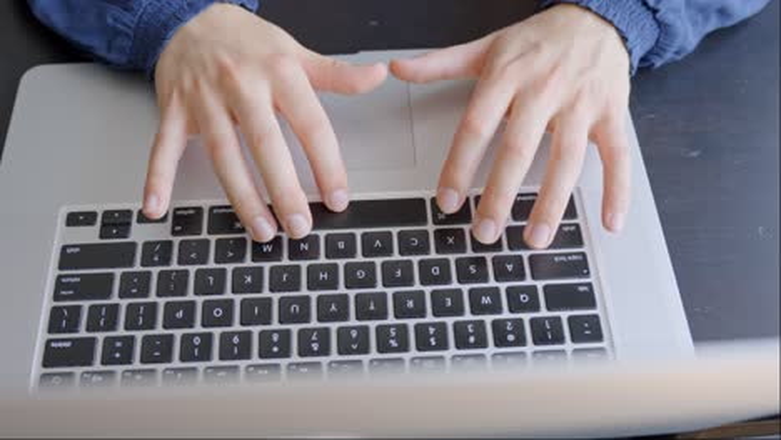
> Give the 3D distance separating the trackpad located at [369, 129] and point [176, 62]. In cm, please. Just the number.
11.6
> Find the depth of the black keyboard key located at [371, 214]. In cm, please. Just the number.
58.6
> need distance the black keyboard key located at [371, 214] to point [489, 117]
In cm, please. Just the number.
8.4
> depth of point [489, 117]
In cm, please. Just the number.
59.6
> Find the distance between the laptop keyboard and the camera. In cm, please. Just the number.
56.2
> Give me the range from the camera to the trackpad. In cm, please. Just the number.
61.5
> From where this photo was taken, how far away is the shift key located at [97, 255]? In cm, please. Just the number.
57.5
